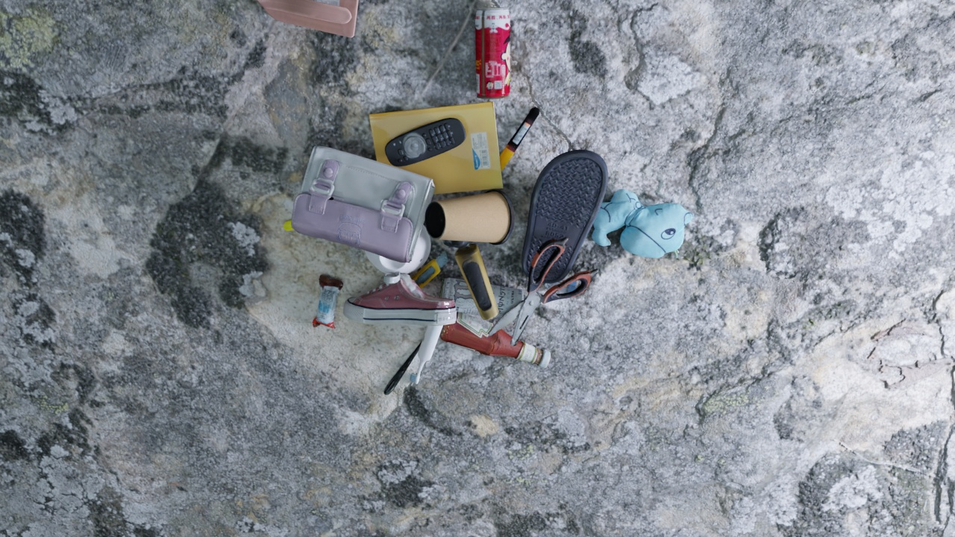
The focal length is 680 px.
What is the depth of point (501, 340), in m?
1.216
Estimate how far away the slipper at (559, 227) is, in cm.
114.7
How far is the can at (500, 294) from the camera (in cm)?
121.2
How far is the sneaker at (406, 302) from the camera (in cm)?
115.4
